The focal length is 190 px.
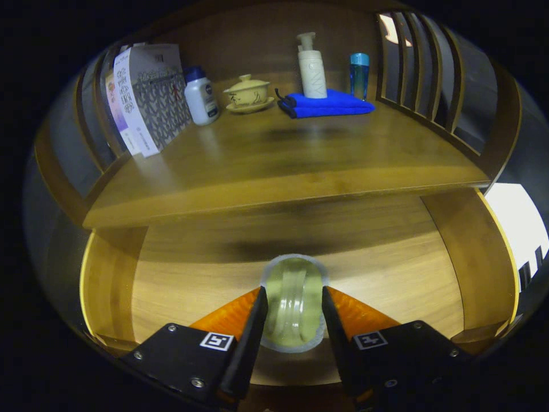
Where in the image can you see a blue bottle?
[359,74]

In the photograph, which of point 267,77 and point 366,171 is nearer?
point 366,171

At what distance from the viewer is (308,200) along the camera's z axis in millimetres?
131

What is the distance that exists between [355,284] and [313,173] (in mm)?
156

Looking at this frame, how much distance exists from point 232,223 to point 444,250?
0.327 m

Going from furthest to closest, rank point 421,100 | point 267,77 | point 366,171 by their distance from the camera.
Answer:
point 267,77 → point 421,100 → point 366,171

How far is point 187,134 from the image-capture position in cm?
26.3

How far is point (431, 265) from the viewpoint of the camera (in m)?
0.177

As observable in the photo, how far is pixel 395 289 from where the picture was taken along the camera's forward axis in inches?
6.74

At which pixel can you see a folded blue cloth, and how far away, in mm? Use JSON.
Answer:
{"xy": [327, 104], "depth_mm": 237}

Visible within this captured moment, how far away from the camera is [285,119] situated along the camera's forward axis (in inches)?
9.70

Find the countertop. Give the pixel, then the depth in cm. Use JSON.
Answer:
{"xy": [276, 166], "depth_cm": 16.5}

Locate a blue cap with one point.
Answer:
(194,74)

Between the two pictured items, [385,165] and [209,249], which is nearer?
[385,165]

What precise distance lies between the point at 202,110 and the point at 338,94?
0.248 metres

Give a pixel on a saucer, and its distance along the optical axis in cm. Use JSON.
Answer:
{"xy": [251, 109], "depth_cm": 27.0}

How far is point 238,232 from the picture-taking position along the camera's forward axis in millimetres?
261

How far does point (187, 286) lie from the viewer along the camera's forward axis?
0.213 meters

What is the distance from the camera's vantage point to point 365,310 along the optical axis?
0.280 feet

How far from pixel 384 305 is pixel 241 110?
0.384 m

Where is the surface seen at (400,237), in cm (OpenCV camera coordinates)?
(17.5, 4.9, 21.6)

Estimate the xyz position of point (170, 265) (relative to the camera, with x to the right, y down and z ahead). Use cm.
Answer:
(-15.9, 9.9, 23.6)

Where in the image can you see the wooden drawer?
(110, 286)
